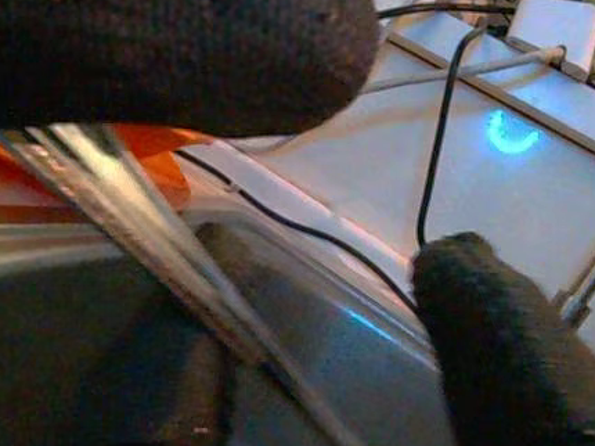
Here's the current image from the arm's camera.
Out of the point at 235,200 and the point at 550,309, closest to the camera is the point at 550,309.
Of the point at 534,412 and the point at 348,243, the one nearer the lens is the point at 534,412.
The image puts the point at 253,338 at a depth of 2.9 in.
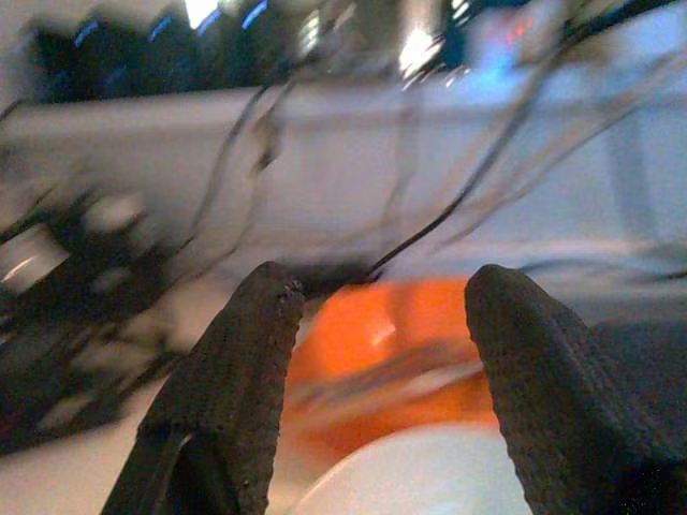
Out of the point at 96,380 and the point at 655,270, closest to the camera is the point at 96,380.
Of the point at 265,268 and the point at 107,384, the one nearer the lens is the point at 265,268.
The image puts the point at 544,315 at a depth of 2.9 in.
